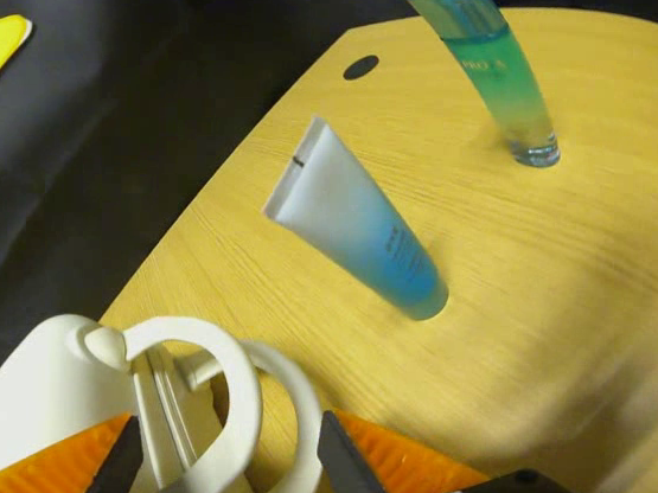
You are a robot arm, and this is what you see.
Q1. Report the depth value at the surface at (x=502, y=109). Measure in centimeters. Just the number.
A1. 18.0

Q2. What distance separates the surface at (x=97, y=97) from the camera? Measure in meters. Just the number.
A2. 0.346

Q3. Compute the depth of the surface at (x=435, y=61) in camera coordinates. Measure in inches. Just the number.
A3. 13.0

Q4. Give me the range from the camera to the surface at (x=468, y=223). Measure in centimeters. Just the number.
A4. 21.6

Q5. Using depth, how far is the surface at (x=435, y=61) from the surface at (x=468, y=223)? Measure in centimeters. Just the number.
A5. 22.6

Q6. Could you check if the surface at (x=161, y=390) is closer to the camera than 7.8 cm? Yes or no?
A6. No

